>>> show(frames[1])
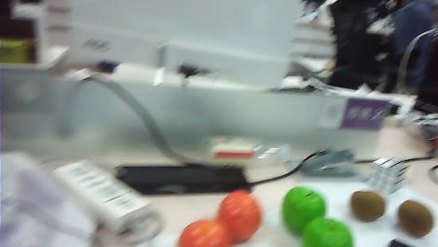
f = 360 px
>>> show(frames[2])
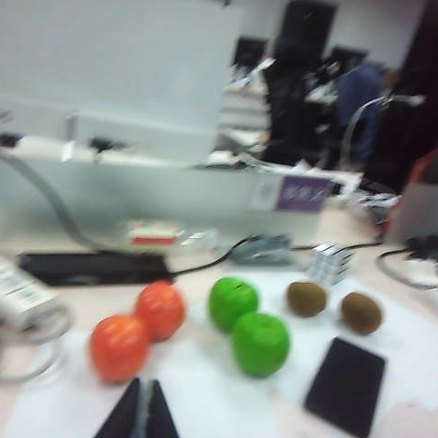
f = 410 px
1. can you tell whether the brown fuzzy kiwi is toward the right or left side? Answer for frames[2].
right
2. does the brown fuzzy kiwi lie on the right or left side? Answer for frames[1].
right
